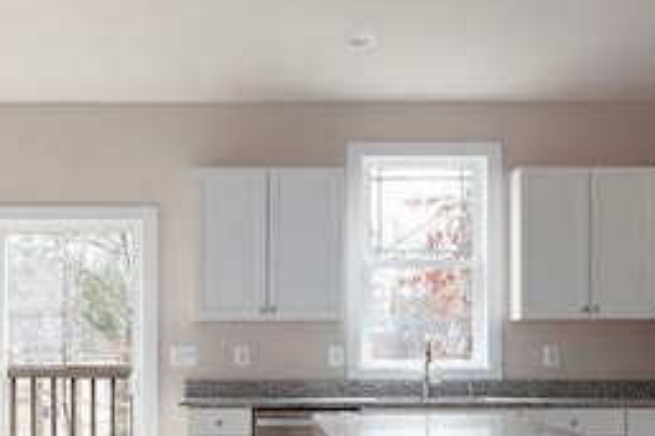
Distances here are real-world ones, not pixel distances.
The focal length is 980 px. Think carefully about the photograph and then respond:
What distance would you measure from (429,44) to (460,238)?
1.24 meters

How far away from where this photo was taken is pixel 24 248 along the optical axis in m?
6.14

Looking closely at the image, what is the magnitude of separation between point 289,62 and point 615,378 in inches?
109

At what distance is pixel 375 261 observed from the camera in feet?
20.1

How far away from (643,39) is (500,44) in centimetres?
78

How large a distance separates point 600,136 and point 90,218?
3204 mm

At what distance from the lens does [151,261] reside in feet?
19.7

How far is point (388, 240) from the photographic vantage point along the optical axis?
243 inches

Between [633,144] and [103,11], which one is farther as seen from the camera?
[633,144]

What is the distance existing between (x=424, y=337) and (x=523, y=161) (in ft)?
4.09

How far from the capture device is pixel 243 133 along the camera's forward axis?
6.18 metres

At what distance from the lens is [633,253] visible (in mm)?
5910

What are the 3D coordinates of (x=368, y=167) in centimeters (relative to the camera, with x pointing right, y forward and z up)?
(24, 619, 30)

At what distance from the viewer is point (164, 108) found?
6.15 metres

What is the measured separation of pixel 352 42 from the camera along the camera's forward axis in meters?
5.64

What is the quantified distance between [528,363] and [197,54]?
8.97 feet

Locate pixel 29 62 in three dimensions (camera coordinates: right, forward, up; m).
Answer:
(-1.73, 5.72, 0.89)

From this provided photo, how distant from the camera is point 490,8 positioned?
213 inches

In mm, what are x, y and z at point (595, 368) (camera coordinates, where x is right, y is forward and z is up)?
(1650, 6133, -941)
